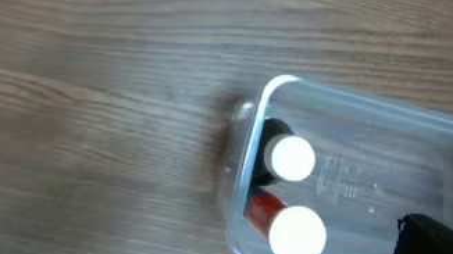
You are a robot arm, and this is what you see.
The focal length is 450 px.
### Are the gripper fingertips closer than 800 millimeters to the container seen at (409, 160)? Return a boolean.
true

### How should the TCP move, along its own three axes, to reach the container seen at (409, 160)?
219 millimeters right / 192 millimeters down / 275 millimeters forward

